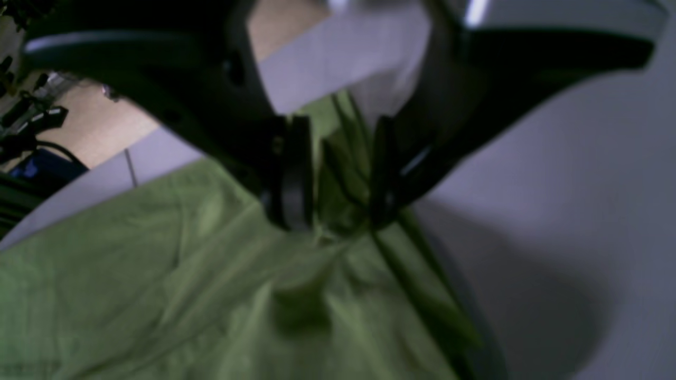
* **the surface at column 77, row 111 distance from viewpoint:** 1349 mm
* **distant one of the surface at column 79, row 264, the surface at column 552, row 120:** the surface at column 79, row 264
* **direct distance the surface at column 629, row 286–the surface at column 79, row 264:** 274 mm
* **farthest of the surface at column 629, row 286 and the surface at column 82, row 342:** the surface at column 82, row 342
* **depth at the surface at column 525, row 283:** 113 mm
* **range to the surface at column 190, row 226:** 160 mm
